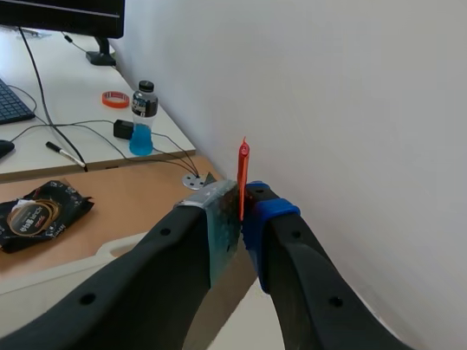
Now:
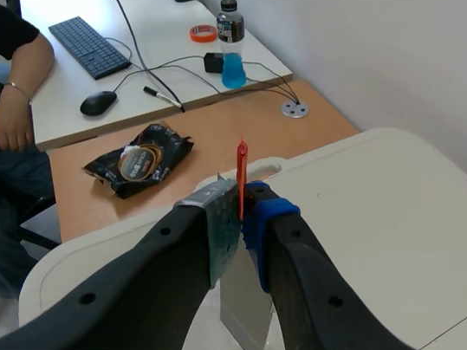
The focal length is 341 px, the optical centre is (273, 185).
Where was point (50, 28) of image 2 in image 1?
out of view
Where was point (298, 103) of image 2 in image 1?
[198, 177]
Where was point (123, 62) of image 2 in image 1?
[26, 114]
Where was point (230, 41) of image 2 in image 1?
[142, 115]
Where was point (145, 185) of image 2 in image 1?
[35, 241]
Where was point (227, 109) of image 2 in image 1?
[131, 174]
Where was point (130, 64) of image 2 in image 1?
[34, 116]
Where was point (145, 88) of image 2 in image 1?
[47, 143]
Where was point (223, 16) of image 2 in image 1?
[140, 94]
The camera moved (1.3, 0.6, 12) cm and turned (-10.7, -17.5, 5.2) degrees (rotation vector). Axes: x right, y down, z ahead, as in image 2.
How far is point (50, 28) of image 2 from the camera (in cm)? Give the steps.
In image 1: out of view, so can't triangulate
Depth by eye ~ 113.4 cm
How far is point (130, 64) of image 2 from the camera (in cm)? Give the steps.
In image 1: (34, 116)
Lens distortion: too large to triangulate
Depth by eye ~ 100.0 cm
